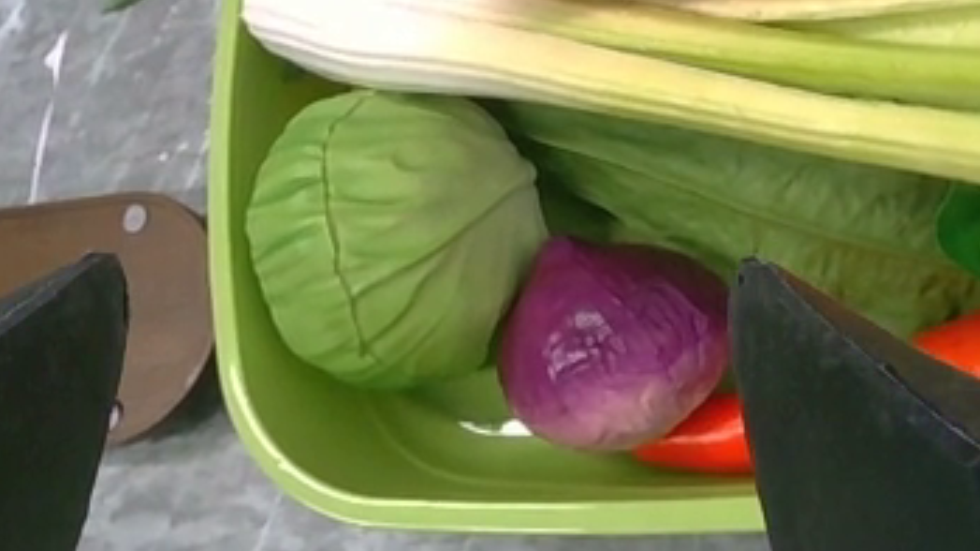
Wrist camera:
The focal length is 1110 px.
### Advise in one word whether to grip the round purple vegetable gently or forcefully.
Gently

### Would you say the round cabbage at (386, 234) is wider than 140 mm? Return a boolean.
False

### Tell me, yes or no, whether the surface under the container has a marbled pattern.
Yes, it is marbled.

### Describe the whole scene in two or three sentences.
A green container holding a round green cabbage, a purple onion-like vegetable, long pale stalks, leafy greens and some shiny red-orange items sits on a grey marbled surface. Part of a brown object with rounded corners lies to the left of the container. Two dark gripper fingers reach in from the left and right edges of the view.

